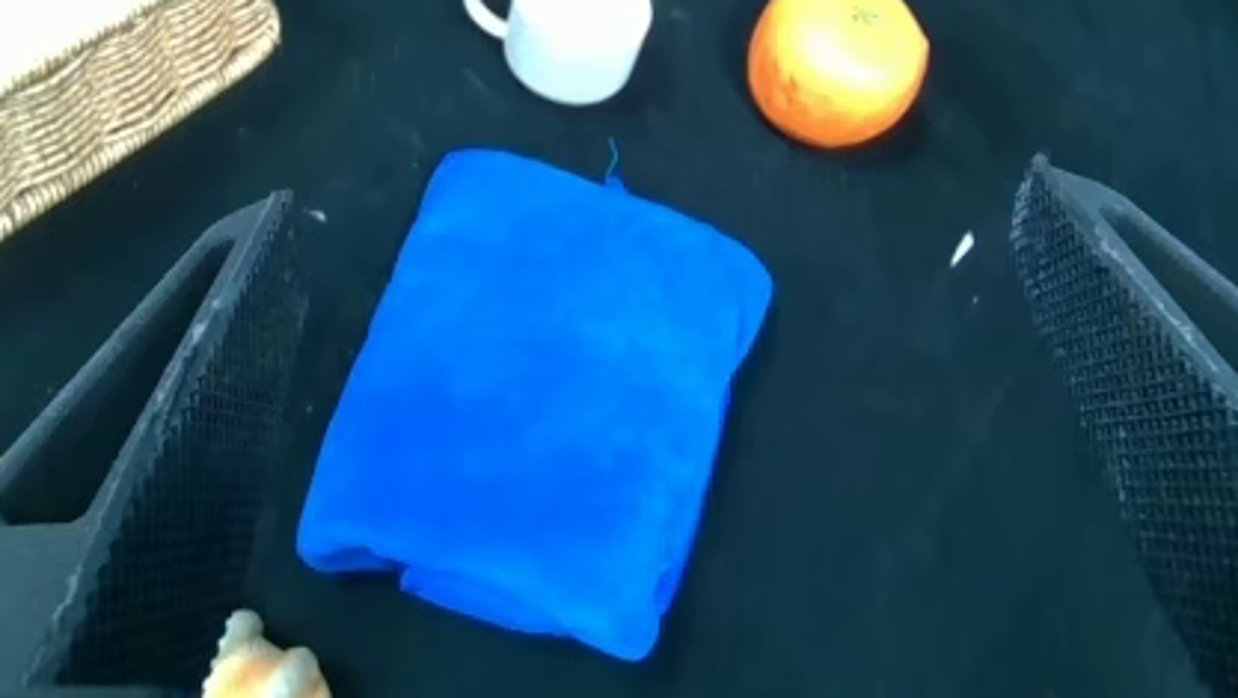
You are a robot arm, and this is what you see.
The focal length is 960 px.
The cloth at [538, 381]: how wide? Measure in centimetres.
Answer: Approx. 11.7 cm.
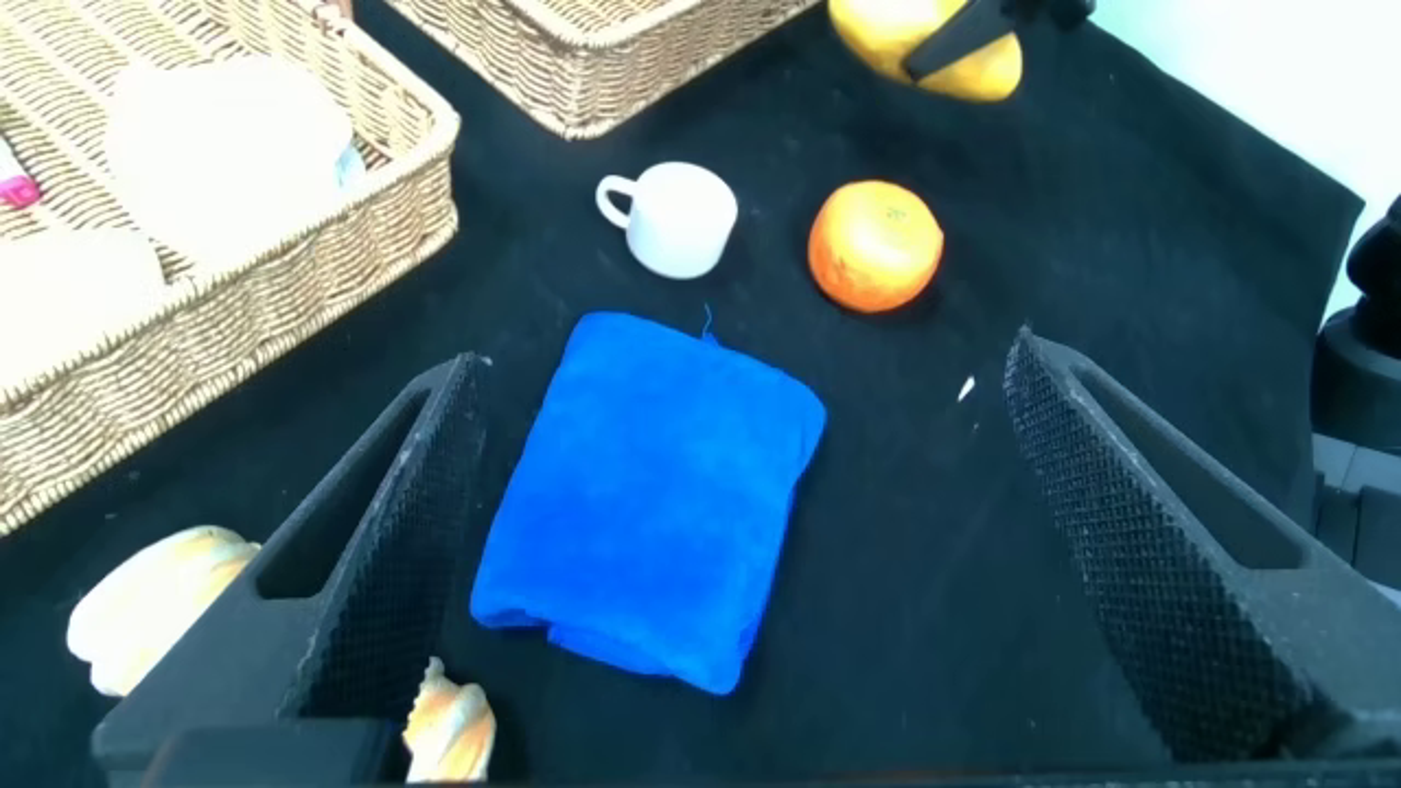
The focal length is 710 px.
The cream cup at [681, 219]: how wide? Measure in centimetres.
Answer: Approx. 6.2 cm.
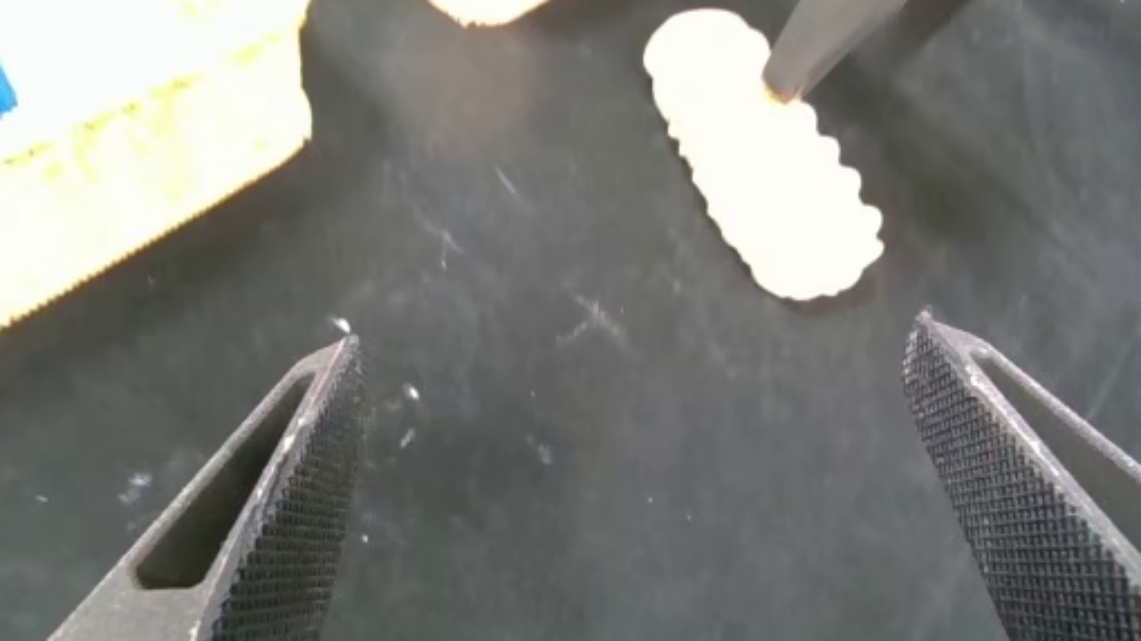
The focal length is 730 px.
The roll at [765, 160]: how wide? Measure in centimetres.
Answer: Approx. 6.0 cm.
